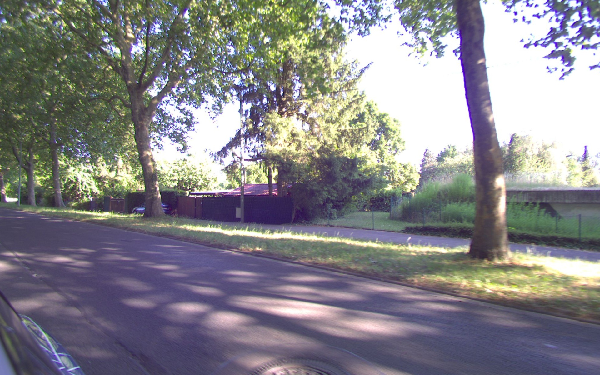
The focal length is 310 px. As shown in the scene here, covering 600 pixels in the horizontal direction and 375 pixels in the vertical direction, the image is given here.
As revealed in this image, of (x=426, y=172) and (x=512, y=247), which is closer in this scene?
(x=512, y=247)

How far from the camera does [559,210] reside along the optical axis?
1435 centimetres

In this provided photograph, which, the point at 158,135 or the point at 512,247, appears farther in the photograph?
the point at 158,135

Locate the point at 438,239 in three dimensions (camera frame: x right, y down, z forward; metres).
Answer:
(5.56, 2.01, 12.09)

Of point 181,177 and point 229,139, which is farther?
point 181,177

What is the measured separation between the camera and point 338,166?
15.4m

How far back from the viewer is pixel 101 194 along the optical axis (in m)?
37.8

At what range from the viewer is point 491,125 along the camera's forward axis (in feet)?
18.9

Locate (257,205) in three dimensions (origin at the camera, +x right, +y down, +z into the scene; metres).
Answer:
(-2.43, 1.19, 20.06)

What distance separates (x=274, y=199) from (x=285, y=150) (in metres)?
7.42

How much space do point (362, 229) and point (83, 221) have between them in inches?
560

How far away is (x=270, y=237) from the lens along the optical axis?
35.5 feet

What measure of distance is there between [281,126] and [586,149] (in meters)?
90.8

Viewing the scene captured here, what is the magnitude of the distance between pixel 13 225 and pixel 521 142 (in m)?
64.1

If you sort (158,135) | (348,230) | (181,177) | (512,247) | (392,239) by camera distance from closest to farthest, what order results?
1. (512,247)
2. (392,239)
3. (348,230)
4. (158,135)
5. (181,177)

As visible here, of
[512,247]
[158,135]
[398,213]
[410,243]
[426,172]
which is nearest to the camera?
[512,247]

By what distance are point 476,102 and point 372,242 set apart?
551 centimetres

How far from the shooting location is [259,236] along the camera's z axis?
429 inches

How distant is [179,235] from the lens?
10147 mm

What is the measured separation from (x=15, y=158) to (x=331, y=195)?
44109mm

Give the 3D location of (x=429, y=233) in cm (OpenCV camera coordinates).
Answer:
(568, 193, 1322)

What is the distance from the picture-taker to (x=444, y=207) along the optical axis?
18.0 m

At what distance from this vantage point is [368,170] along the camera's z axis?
2317 centimetres
